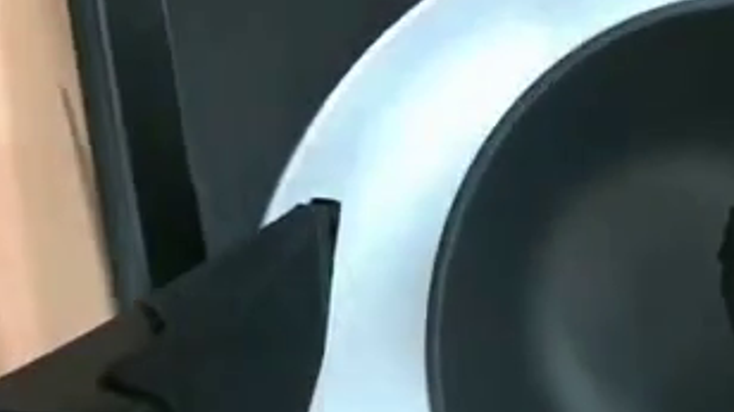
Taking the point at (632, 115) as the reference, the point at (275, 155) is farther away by 4 cm.
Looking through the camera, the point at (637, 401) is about 22 cm away.
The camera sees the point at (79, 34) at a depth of 22 cm.
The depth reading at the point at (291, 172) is 23 cm.
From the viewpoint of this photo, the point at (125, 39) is 23 cm away.
